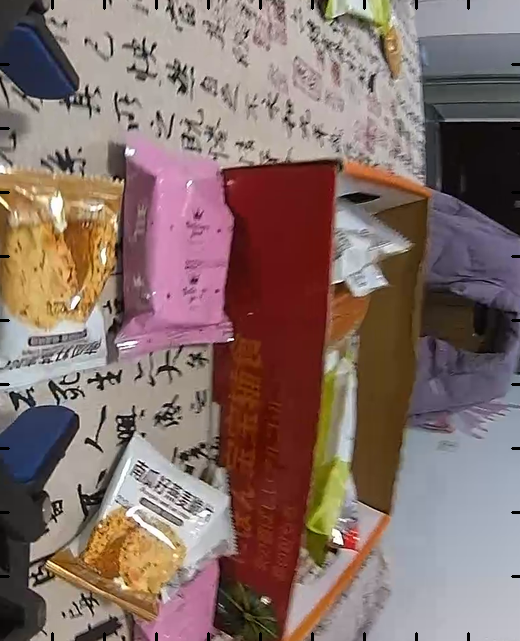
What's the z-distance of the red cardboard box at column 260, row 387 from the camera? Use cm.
25.1 centimetres

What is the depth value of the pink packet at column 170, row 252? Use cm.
19.5 centimetres

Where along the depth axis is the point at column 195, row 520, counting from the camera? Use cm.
22.5 centimetres

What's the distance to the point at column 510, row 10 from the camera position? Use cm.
197.9 centimetres

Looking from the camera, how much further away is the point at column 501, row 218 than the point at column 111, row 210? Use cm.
402.2 centimetres

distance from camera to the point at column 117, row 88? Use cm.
18.0 centimetres

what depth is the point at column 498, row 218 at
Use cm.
421.0 centimetres

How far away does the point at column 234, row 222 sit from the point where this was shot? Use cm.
24.6 centimetres

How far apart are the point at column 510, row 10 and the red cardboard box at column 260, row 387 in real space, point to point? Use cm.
279.2 centimetres

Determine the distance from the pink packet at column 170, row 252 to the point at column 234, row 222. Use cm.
6.0 centimetres

